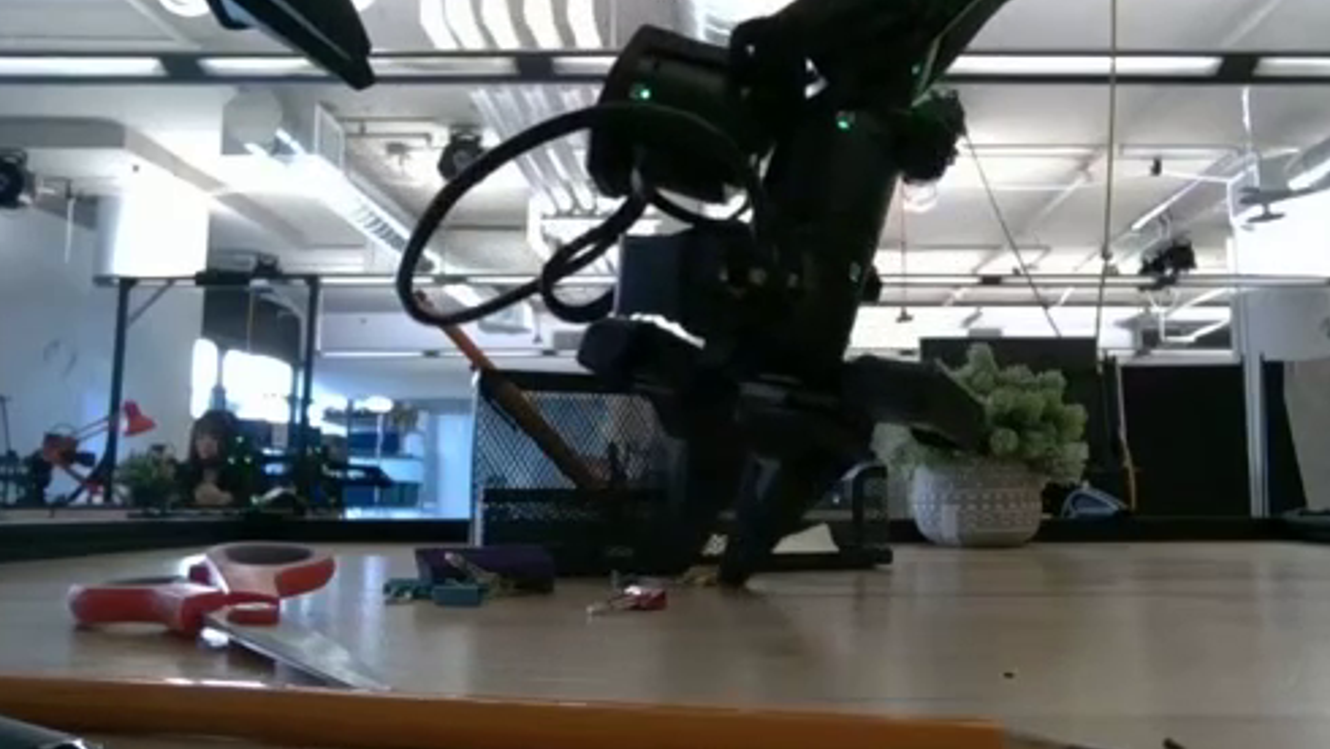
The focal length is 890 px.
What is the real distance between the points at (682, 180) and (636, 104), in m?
0.036
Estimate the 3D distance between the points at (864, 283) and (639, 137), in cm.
11.4
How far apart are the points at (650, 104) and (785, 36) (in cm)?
6.2
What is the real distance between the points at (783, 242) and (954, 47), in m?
0.162
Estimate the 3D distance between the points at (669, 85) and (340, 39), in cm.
14.4
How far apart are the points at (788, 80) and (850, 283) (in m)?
0.095
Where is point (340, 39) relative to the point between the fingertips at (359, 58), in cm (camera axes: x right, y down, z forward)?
0.1, 0.0, -2.1
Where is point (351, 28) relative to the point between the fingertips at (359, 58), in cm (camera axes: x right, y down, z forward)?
0.5, -0.5, -2.0
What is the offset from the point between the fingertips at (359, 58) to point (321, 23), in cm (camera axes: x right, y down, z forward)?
-0.5, -0.5, -2.5
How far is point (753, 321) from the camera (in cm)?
32.9
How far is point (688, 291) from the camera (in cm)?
30.9
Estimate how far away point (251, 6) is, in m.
0.408
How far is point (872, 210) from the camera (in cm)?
37.1
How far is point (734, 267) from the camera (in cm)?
30.2
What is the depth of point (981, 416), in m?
0.328
